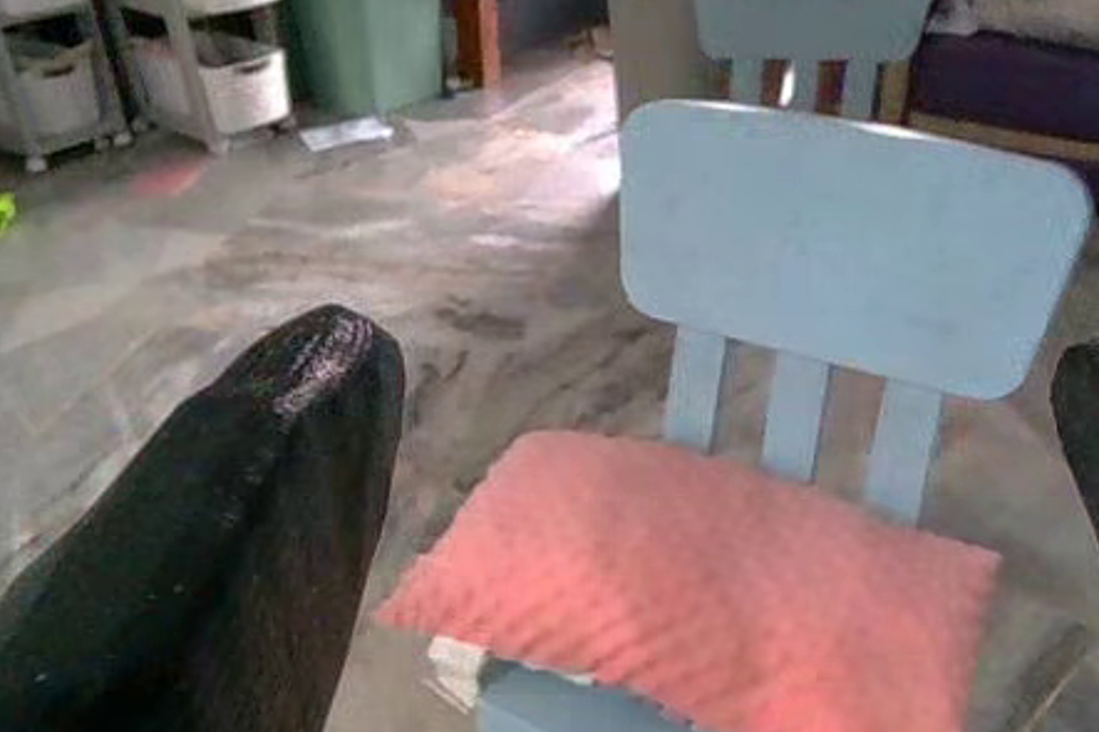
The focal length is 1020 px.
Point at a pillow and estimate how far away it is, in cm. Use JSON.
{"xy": [802, 626], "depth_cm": 67.9}
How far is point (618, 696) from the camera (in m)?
0.726
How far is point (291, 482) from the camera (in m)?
0.073
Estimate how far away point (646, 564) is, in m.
0.726
